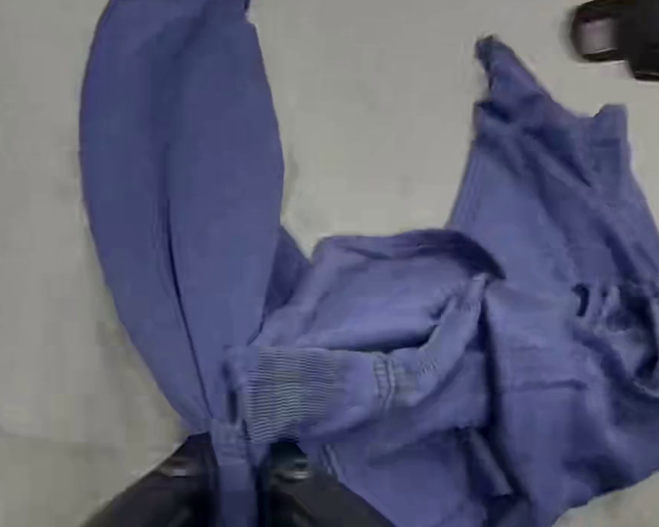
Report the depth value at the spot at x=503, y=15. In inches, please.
Around 17.7 inches.

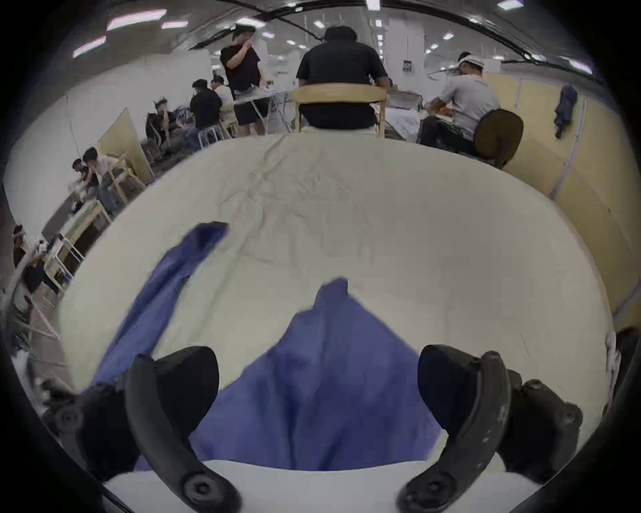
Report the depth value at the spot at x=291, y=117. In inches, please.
Around 55.9 inches.

